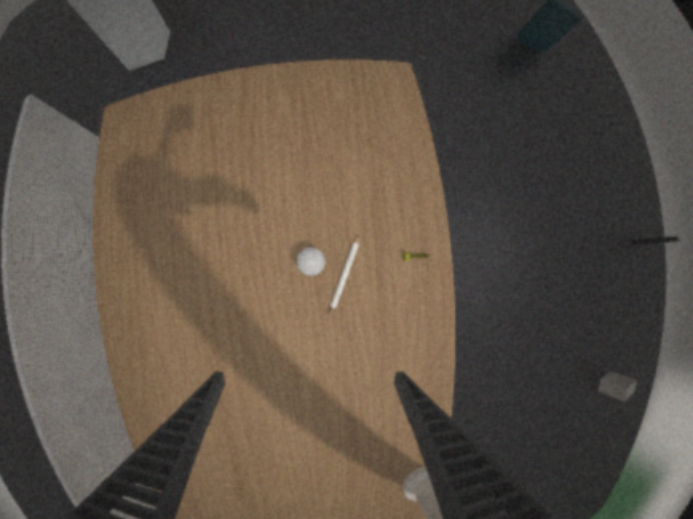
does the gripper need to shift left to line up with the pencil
No
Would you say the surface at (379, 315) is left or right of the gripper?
Right
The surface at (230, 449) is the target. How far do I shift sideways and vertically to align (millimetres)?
Left 139mm; down 339mm
